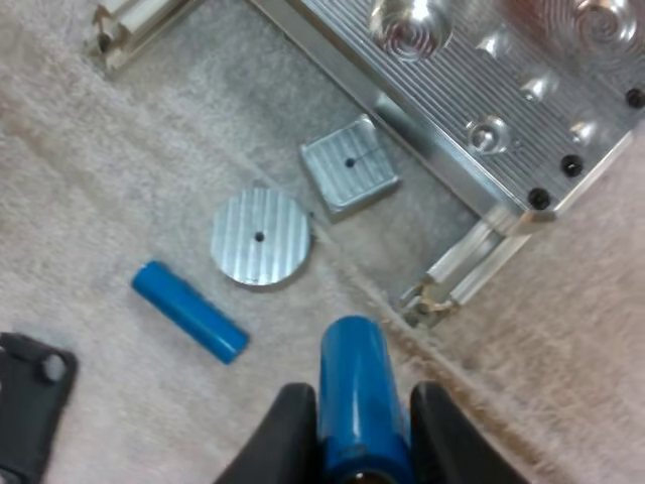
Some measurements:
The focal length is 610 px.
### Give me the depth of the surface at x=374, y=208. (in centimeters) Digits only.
33.6

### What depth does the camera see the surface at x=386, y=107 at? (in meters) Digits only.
0.306

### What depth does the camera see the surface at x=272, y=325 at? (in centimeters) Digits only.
32.2

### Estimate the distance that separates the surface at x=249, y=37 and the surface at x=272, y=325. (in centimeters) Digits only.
16.4

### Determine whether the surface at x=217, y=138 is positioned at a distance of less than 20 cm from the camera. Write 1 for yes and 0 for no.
0

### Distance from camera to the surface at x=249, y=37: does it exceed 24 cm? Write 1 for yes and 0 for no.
1

